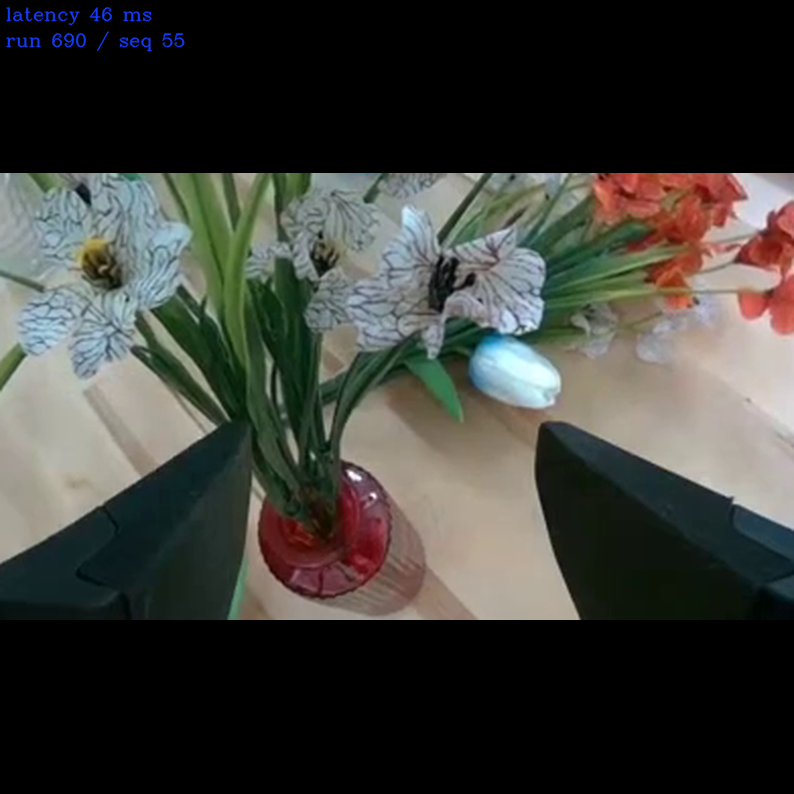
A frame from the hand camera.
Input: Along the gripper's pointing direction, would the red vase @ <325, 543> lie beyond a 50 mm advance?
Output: Yes
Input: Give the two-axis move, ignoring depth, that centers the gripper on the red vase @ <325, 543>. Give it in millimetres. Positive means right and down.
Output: -19, 91
